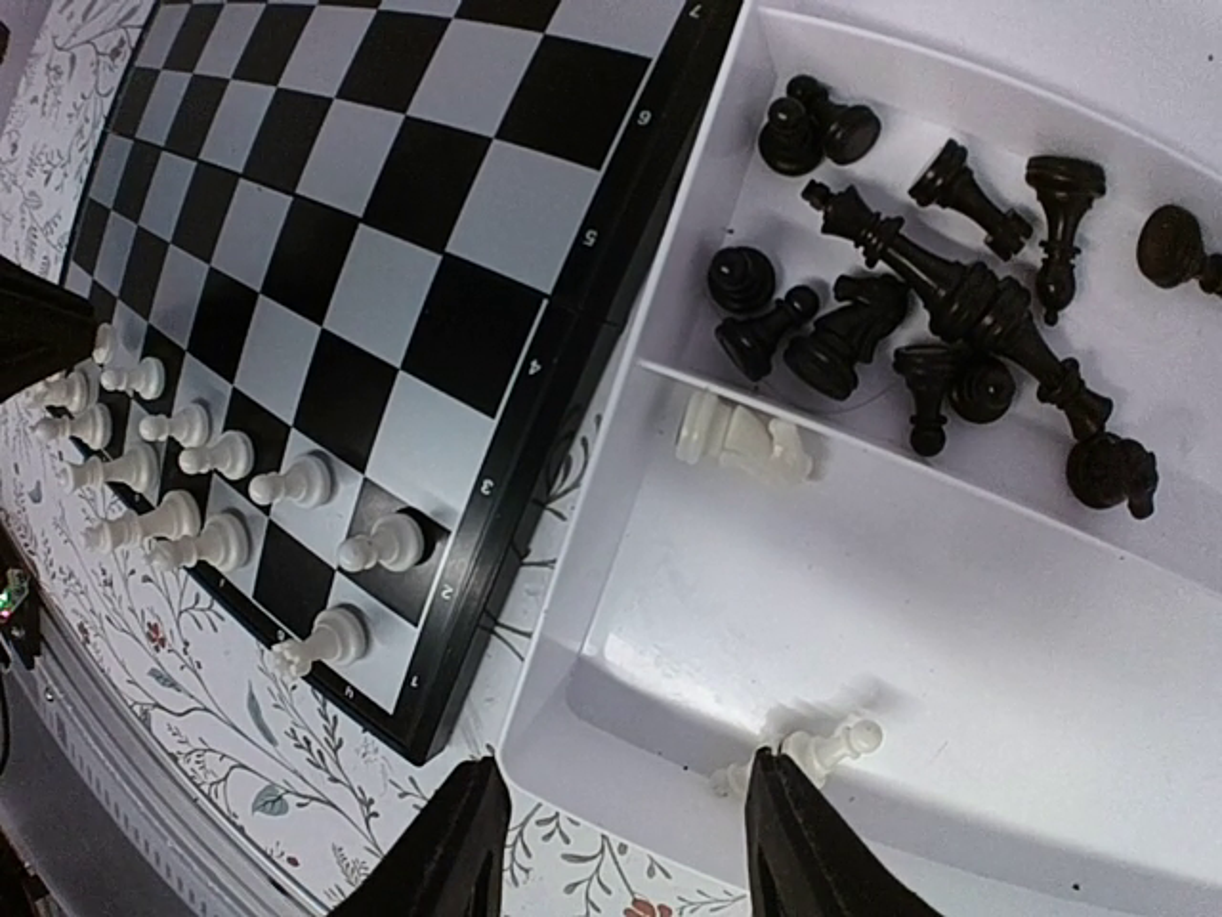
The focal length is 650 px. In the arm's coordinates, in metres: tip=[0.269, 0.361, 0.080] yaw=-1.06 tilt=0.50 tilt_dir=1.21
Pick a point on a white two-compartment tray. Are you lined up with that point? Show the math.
White two-compartment tray: at (1028, 639)
Going straight down, the gripper lands at: (711, 644)
Gap right in the picture ≈ 0.081 m
Gap up in the picture ≈ 0.003 m
Picture right, in the arm's axes = (cos(yaw), sin(yaw)) = (cos(-1.06), sin(-1.06)) = (0.489, -0.872)
Picture up, in the arm's axes = (-sin(yaw), cos(yaw)) = (0.872, 0.489)
Move = gap right × picture right + gap up × picture up = 0.081 × (0.489, -0.872) + 0.003 × (0.872, 0.489) = (0.042, -0.069) m
New position = tip + move = (0.269, 0.361) + (0.042, -0.069) = (0.311, 0.292) m
Length of the move = √(0.042² + (-0.069)²) = 0.081 m
Lined up (within 0.02 m)? 0.081 ≥ 0.02, so no
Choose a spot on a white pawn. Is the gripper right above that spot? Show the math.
White pawn: at (392, 545)
Going straight down, the gripper lands at: (711, 644)
Gap right in the picture ≈ -0.076 m
Gap up in the picture ≈ 0.026 m
Picture right, in the arm's axes = (cos(yaw), sin(yaw)) = (cos(-1.06), sin(-1.06)) = (0.489, -0.872)
Picture up, in the arm's axes = (-sin(yaw), cos(yaw)) = (0.872, 0.489)
Move = gap right × picture right + gap up × picture up = -0.076 × (0.489, -0.872) + 0.026 × (0.872, 0.489) = (-0.014, 0.079) m
New position = tip + move = (0.269, 0.361) + (-0.014, 0.079) = (0.255, 0.440) m
Length of the move = √((-0.014)² + 0.079²) = 0.080 m
Lined up (within 0.02 m)? 0.080 ≥ 0.02, so no
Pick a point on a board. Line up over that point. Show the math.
Board: at (371, 220)
Going straight down, the gripper lands at: (711, 644)
Gap right in the picture ≈ -0.087 m
Gap up in the picture ≈ 0.113 m
Picture right, in the arm's axes = (cos(yaw), sin(yaw)) = (cos(-1.06), sin(-1.06)) = (0.489, -0.872)
Picture up, in the arm's axes = (-sin(yaw), cos(yaw)) = (0.872, 0.489)
Move = gap right × picture right + gap up × picture up = -0.087 × (0.489, -0.872) + 0.113 × (0.872, 0.489) = (0.056, 0.131) m
New position = tip + move = (0.269, 0.361) + (0.056, 0.131) = (0.325, 0.492) m
Length of the move = √(0.056² + 0.131²) = 0.142 m
Lined up to begin with (within 0.02 m)? 0.142 ≥ 0.02, so no
